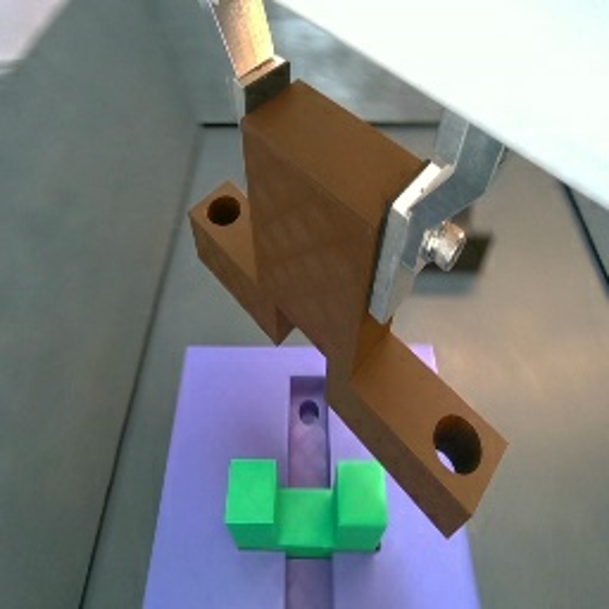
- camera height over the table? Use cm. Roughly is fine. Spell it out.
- thirty-five centimetres
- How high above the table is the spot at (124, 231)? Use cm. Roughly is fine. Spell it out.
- five centimetres
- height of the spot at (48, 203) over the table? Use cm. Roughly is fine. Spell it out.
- eleven centimetres
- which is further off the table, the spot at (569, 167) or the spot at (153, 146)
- the spot at (569, 167)
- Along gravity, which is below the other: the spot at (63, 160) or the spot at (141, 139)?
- the spot at (141, 139)
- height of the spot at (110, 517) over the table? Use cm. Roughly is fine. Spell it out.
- zero centimetres
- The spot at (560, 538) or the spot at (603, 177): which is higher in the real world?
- the spot at (603, 177)
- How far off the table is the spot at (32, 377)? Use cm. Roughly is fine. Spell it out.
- eight centimetres
